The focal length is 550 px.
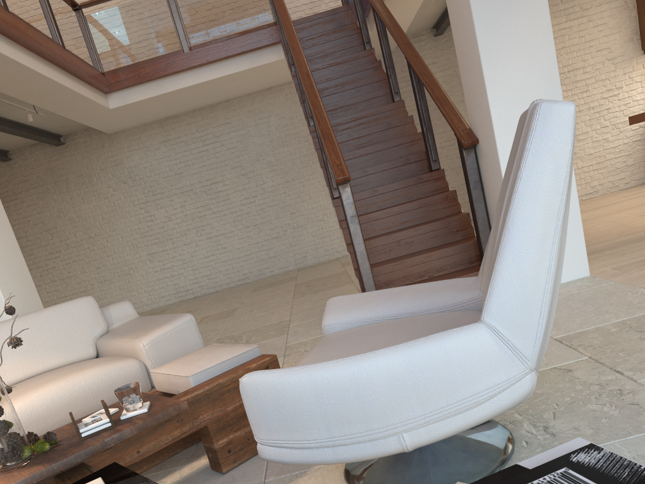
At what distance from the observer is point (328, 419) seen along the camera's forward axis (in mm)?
1322

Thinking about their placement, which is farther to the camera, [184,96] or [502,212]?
[184,96]

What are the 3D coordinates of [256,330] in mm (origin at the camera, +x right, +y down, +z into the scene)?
(-596, 790, 4889)

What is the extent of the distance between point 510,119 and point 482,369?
260 cm

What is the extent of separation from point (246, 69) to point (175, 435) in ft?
21.9

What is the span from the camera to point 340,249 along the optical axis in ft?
31.0

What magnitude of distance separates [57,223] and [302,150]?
4221 mm

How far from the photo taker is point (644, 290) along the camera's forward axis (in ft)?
9.86

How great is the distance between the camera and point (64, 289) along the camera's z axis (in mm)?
9372

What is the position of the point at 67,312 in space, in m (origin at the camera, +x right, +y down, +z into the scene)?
(-1.57, 0.43, 3.37)

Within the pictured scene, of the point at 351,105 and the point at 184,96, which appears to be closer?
the point at 351,105

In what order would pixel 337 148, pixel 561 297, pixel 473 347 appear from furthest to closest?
pixel 337 148
pixel 561 297
pixel 473 347

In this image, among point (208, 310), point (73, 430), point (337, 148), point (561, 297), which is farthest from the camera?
point (208, 310)

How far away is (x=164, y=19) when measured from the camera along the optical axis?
25.6ft

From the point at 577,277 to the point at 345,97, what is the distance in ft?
11.6

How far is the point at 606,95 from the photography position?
25.9ft

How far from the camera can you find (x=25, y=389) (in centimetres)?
261

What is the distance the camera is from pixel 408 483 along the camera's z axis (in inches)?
61.9

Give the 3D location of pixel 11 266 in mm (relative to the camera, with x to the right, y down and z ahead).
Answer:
(-2118, 167, 3789)

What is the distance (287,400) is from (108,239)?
874cm

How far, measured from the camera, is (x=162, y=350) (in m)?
2.92

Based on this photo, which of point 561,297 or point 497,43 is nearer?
point 561,297

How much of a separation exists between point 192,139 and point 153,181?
0.94m
